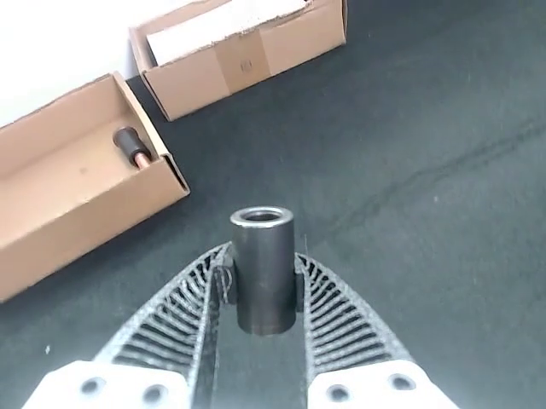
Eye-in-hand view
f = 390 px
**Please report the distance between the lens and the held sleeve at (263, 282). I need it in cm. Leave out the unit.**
12.0

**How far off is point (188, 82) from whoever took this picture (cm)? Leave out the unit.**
33.9

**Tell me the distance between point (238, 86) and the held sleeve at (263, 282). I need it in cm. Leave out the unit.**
27.5

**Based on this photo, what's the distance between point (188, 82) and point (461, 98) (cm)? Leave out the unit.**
22.0

